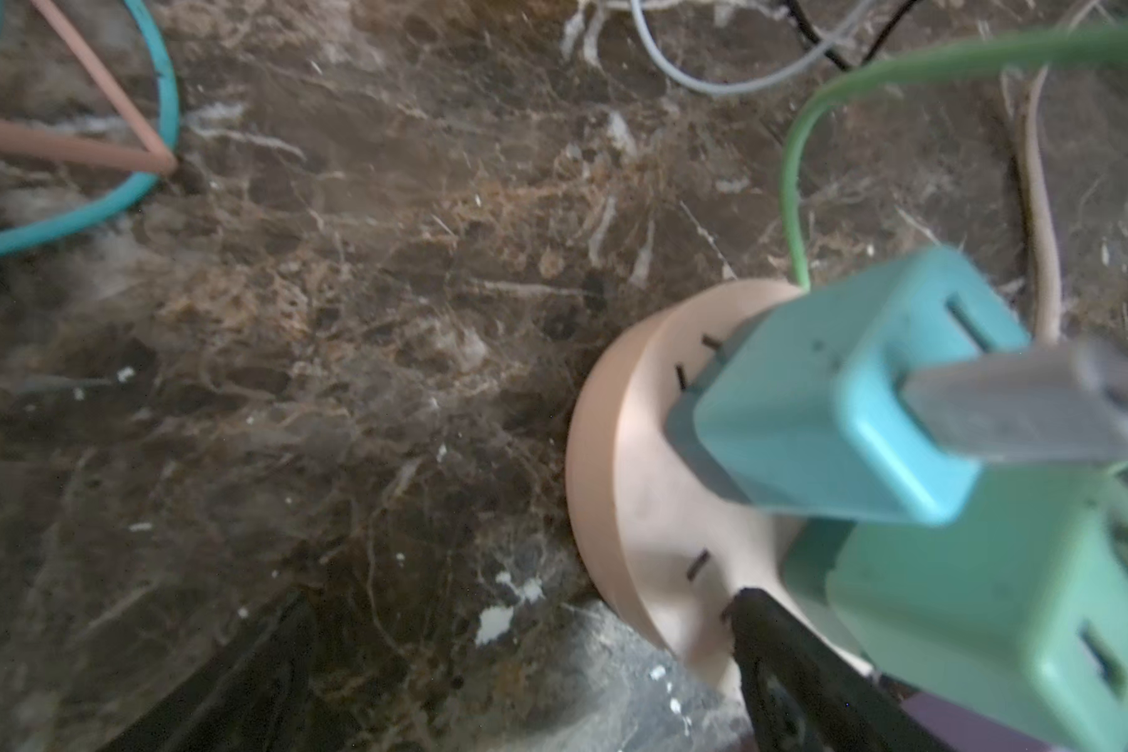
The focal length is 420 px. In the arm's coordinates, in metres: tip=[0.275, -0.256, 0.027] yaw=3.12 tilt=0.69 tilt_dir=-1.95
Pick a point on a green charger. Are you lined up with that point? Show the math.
Green charger: at (979, 599)
Spot straight below the gripper: (496, 592)
Gap right in the image ≈ 0.068 m
Gap up in the image ≈ 0.010 m
Image right, in the arm's axes = (cos(yaw), sin(yaw)) = (cos(3.12), sin(3.12)) = (-1.000, 0.022)
Image up, in the arm's axes = (-sin(yaw), cos(yaw)) = (-0.022, -1.000)
Move = gap right × image right + gap up × image up = 0.068 × (-1.000, 0.022) + 0.010 × (-0.022, -1.000) = (-0.068, -0.009) m
Target = tip + move = (0.275, -0.256) + (-0.068, -0.009) = (0.207, -0.265) m
Length of the move = √((-0.068)² + (-0.009)²) = 0.069 m
Lined up (within 0.02 m)? 0.069 ≥ 0.02, so no
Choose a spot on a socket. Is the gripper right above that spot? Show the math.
Socket: at (628, 469)
Spot straight below the gripper: (496, 592)
Gap right in the image ≈ 0.024 m
Gap up in the image ≈ 0.031 m
Image right, in the arm's axes = (cos(yaw), sin(yaw)) = (cos(3.12), sin(3.12)) = (-1.000, 0.022)
Image up, in the arm's axes = (-sin(yaw), cos(yaw)) = (-0.022, -1.000)
Move = gap right × image right + gap up × image up = 0.024 × (-1.000, 0.022) + 0.031 × (-0.022, -1.000) = (-0.025, -0.030) m
Target = tip + move = (0.275, -0.256) + (-0.025, -0.030) = (0.250, -0.286) m
Length of the move = √((-0.025)² + (-0.030)²) = 0.039 m
Lined up (within 0.02 m)? 0.039 ≥ 0.02, so no
